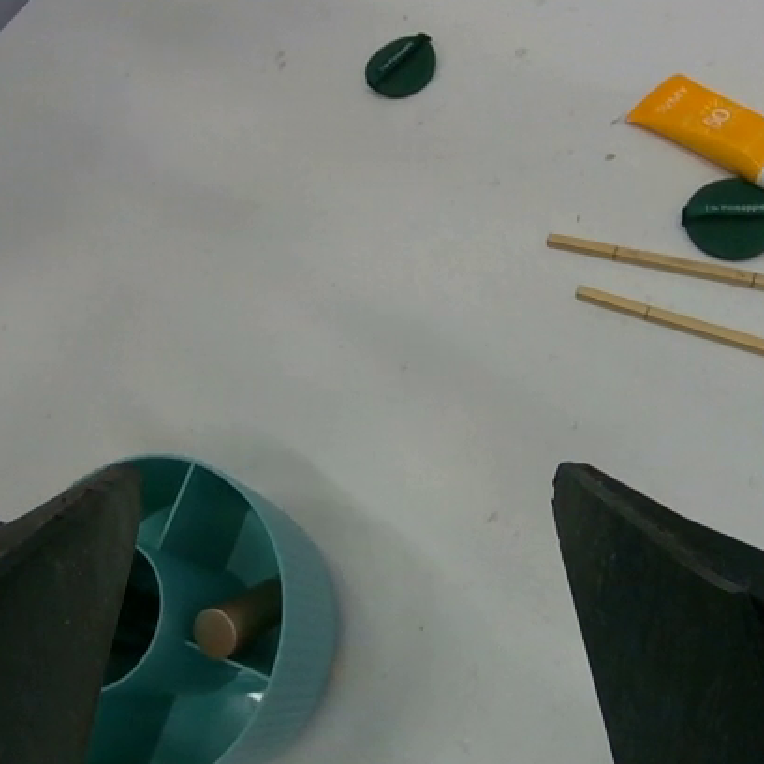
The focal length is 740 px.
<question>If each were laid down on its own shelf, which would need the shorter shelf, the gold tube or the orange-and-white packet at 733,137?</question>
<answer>The gold tube</answer>
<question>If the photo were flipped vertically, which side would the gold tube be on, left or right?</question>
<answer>Left</answer>
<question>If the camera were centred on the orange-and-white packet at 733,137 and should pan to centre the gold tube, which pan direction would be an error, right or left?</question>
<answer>Right</answer>
